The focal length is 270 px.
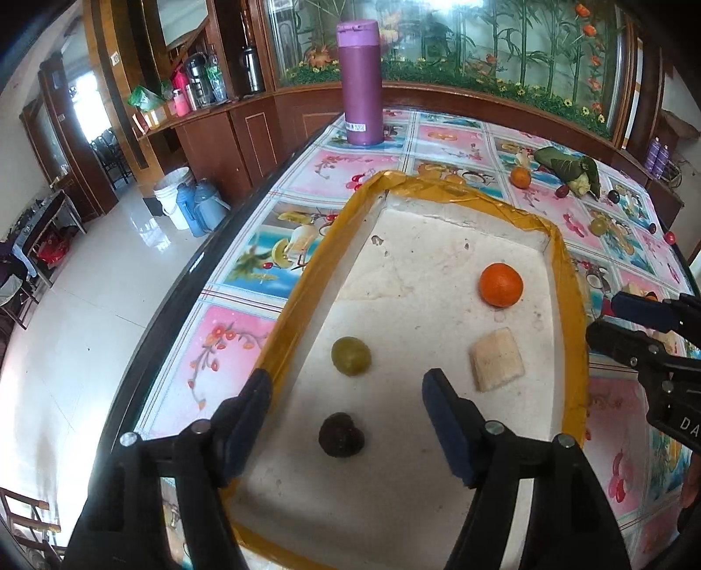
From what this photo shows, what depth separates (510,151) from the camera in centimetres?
36.3

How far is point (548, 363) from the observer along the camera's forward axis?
156 millimetres

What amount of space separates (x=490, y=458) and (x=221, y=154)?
159.4cm

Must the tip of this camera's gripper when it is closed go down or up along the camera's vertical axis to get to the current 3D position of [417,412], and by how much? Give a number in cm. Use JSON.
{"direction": "down", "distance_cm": 3.3}

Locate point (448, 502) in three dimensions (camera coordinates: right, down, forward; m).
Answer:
(0.060, 0.116, 0.116)

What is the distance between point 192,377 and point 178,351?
0.03 metres

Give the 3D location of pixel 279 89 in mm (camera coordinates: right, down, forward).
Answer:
(-335, -1062, 1006)

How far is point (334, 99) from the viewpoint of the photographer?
99.6cm

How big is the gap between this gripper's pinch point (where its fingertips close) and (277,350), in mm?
41

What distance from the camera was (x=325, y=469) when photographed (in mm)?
136

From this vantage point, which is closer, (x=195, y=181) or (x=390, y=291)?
(x=390, y=291)

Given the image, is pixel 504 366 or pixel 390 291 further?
pixel 390 291

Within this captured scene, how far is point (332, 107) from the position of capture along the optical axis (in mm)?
1035

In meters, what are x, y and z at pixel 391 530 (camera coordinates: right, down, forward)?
(0.026, 0.129, 0.110)

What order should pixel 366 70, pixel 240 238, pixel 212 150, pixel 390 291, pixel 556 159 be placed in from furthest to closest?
pixel 212 150
pixel 556 159
pixel 366 70
pixel 240 238
pixel 390 291

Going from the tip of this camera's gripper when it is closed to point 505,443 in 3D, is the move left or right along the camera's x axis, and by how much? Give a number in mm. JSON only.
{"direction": "right", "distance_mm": 49}

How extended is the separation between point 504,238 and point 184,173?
184.7cm

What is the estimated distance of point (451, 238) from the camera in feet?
0.77

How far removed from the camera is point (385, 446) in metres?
0.14

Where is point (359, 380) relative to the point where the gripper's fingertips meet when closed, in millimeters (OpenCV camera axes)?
(9, 16, 37)

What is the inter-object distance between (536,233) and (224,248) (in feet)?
1.03

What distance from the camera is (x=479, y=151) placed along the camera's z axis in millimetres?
365

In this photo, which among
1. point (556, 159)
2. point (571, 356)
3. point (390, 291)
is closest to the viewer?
point (571, 356)

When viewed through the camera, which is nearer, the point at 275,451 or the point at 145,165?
the point at 275,451

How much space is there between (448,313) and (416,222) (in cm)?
10.2

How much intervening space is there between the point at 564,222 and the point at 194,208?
5.386 feet

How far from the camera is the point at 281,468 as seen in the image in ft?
0.45
